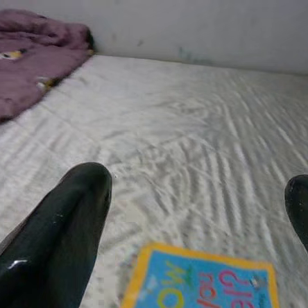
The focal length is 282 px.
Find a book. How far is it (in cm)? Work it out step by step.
Pixel: (202, 302)
Endpoints: (127, 288), (276, 288)
Apparent size = 276 - 127 = 149 px
Actual size ≈ 18.8 cm
Distance from the camera = focal length × actual size / apparent size = 282 × 18.8 / 149 = 35.6 cm
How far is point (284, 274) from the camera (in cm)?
39.0
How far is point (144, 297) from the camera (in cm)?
33.6
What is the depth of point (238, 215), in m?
0.481
